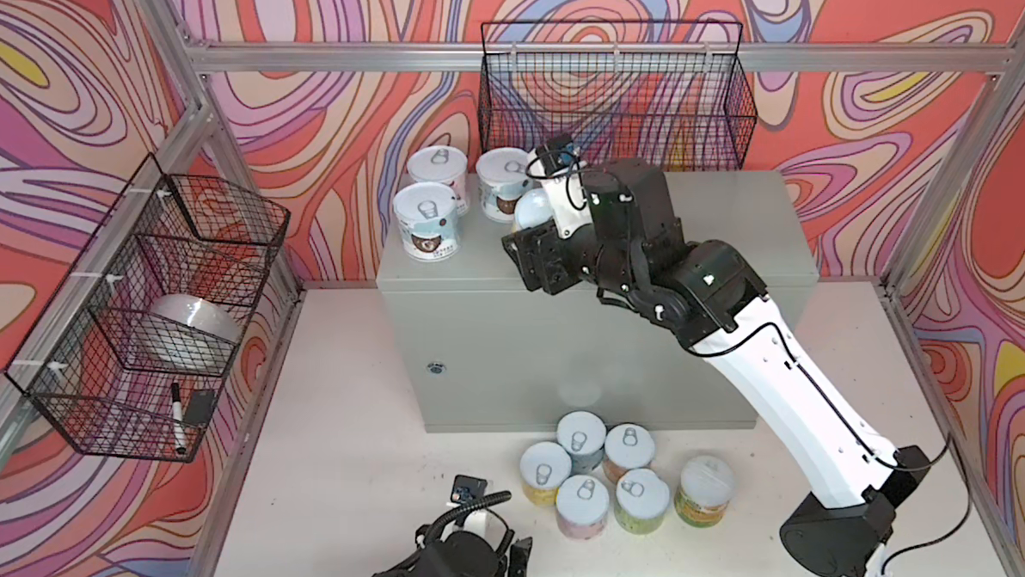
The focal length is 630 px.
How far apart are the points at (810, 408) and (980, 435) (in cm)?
72.1
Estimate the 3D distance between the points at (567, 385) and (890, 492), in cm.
53.4
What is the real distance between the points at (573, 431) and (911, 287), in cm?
76.9
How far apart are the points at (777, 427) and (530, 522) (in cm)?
49.3
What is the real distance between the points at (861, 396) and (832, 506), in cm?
61.4
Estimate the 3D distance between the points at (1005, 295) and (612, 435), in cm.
64.4
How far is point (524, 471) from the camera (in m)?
0.919
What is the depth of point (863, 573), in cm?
56.6
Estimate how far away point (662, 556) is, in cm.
89.8
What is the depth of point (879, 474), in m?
0.504
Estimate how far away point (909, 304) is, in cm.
125.3
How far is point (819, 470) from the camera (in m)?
0.520
